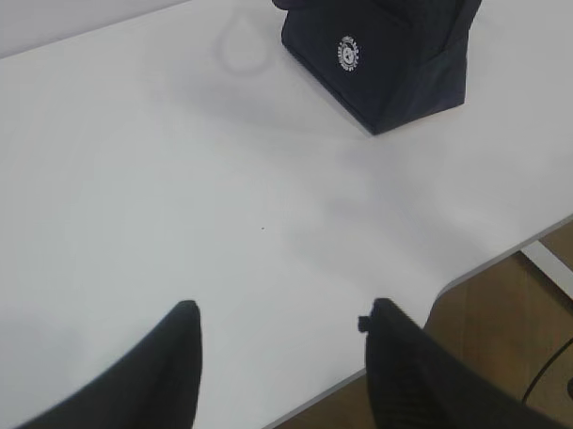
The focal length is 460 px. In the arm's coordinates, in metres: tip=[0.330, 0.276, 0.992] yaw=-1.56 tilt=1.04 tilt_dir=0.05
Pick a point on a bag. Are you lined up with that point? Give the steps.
Bag: pixel (388, 66)
Where the gripper would land, going straight down: below the image
Gap right in the image ≈ 0.096 m
Gap up in the image ≈ 0.344 m
Image right, in the arm's axes = (cos(yaw), sin(yaw)) = (cos(-1.56), sin(-1.56)) = (0.011, -1.000)
Image up, in the arm's axes = (-sin(yaw), cos(yaw)) = (1.000, 0.011)
Move = gap right × image right + gap up × image up = 0.096 × (0.011, -1.000) + 0.344 × (1.000, 0.011) = (0.345, -0.092) m
Goal = tip + move = (0.330, 0.276) + (0.345, -0.092) = (0.675, 0.184) m
Distance to move = √(0.345² + (-0.092)²) = 0.357 m
Lined up (within 0.02 m)? 0.357 ≥ 0.02, so no
